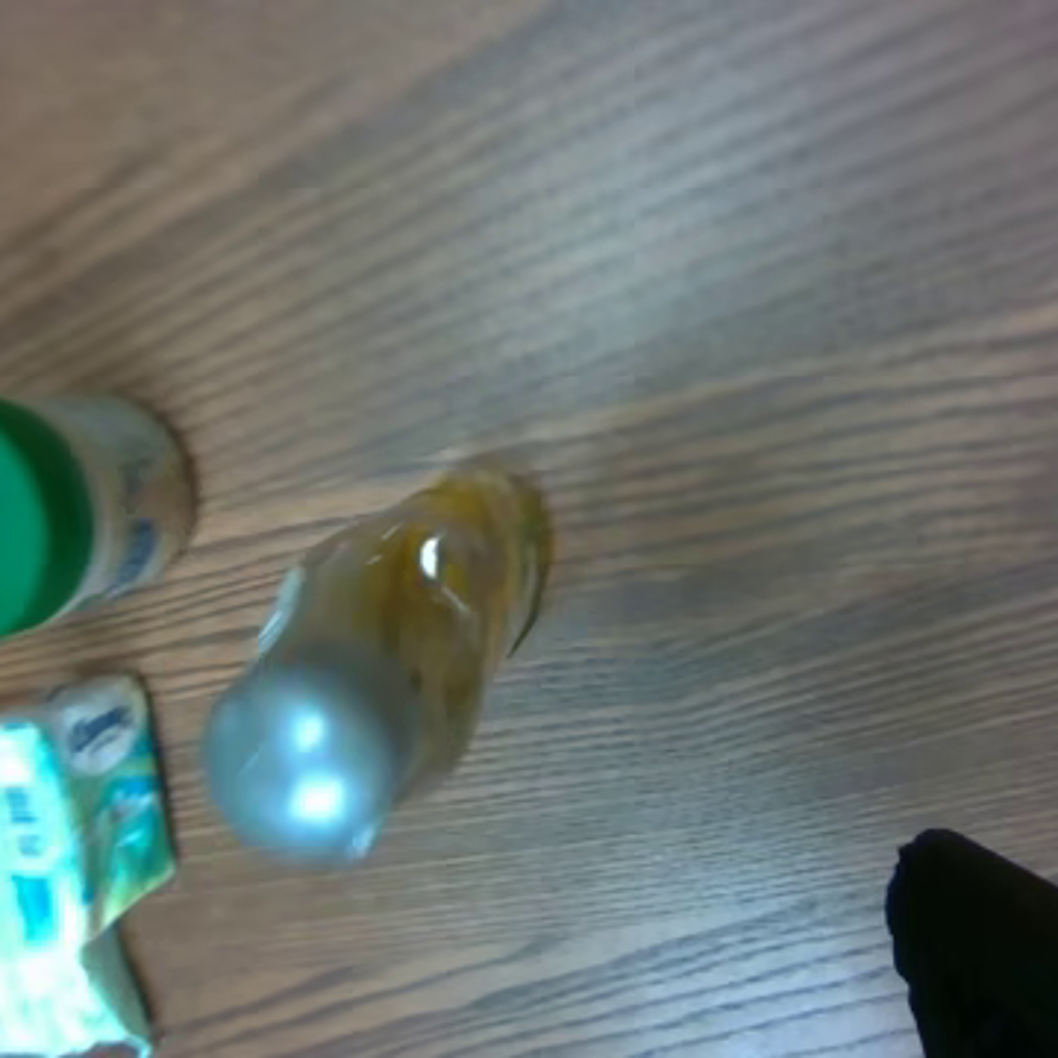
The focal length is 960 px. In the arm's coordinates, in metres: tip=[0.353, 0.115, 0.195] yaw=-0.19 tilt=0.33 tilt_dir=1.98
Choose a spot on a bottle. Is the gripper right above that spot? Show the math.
Bottle: pixel (339, 730)
Spot straight below the gripper: (567, 533)
Error right in the image ≈ -0.022 m
Error up in the image ≈ -0.002 m
Image right, in the arm's axes = (cos(yaw), sin(yaw)) = (cos(-0.19), sin(-0.19)) = (0.982, -0.189)
Image up, in the arm's axes = (-sin(yaw), cos(yaw)) = (0.189, 0.982)
Move = error right × image right + error up × image up = -0.022 × (0.982, -0.189) + (-0.002) × (0.189, 0.982) = (-0.022, 0.002) m
Target = tip + move = (0.353, 0.115) + (-0.022, 0.002) = (0.331, 0.117) m
Length of the move = √((-0.022)² + 0.002²) = 0.022 m
Lined up (within 0.02 m)? 0.022 ≥ 0.02, so no
